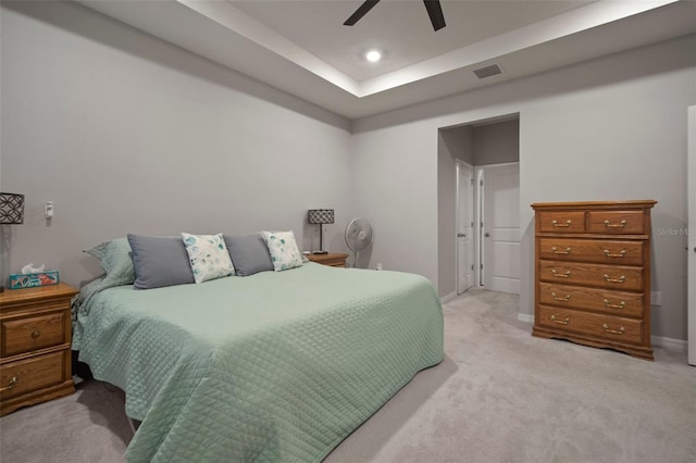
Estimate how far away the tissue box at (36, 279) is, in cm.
209.0
